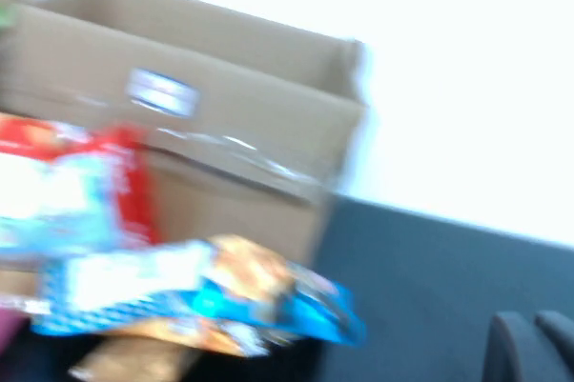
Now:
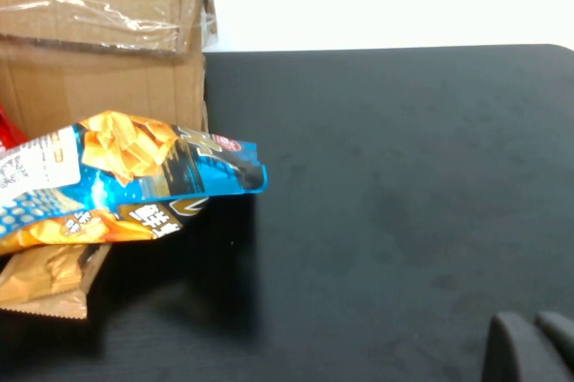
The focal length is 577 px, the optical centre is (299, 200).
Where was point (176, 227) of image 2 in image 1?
[265, 351]
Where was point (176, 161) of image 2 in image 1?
[287, 297]
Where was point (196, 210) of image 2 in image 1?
[288, 342]
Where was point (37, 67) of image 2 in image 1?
[189, 182]
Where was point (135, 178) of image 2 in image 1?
[248, 301]
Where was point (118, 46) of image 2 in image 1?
[260, 182]
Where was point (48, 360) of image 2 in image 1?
out of view
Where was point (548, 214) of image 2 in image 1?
out of view
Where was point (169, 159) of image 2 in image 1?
[281, 293]
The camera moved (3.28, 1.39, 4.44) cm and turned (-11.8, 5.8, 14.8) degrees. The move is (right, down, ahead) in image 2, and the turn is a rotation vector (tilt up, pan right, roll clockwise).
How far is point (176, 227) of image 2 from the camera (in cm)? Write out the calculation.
In image 1: (265, 351)
Lens distortion: small
With the camera's turn undone = (265, 351) rotated by (11.8, -5.8, -14.8) degrees = (232, 242)
Disparity in x = 232 - 176 = 56 px
Pixels from centre = 232 - 299 = -67 px
Depth = (focal length * move right - pixels from centre * move ahead) / disparity = (577 * 3.28 - (-67) * 4.44) / 56 = (1892.56 - (-297.48)) / 56 = 2190.04 / 56 = 39.1 cm
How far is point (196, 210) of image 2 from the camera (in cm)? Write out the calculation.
In image 1: (288, 342)
Lens distortion: small
With the camera's turn undone = (288, 342) rotated by (11.8, -5.8, -14.8) degrees = (252, 228)
Disparity in x = 252 - 196 = 56 px
Pixels from centre = 252 - 299 = -47 px
Depth = (focal length * move right - pixels from centre * move ahead) / disparity = (577 * 3.28 - (-47) * 4.44) / 56 = (1892.56 - (-208.68)) / 56 = 2101.24 / 56 = 37.5 cm
